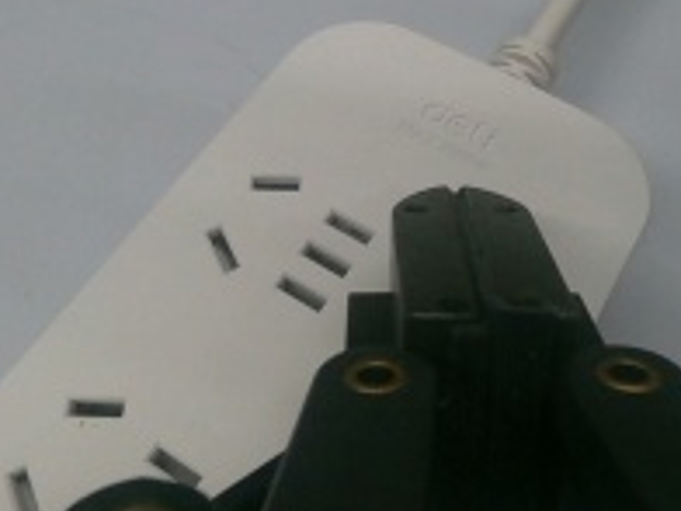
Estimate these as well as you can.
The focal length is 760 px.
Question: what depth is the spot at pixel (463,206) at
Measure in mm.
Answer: 96 mm

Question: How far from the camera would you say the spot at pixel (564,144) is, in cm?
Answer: 12.4 cm

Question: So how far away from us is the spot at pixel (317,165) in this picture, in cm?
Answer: 12.4 cm

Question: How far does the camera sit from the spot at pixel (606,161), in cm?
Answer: 12.2 cm

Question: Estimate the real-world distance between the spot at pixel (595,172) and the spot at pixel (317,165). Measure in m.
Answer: 0.045 m

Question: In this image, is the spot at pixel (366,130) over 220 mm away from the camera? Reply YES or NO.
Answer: NO

